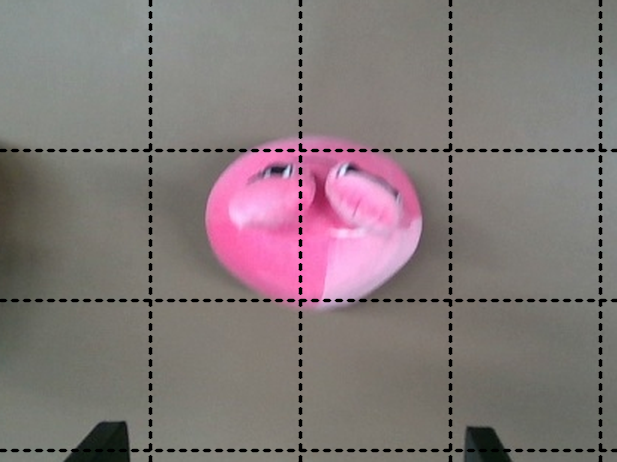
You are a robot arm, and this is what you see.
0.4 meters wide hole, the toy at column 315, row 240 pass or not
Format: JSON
{"value": true}
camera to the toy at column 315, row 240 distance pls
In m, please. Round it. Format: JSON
{"value_m": 0.42}
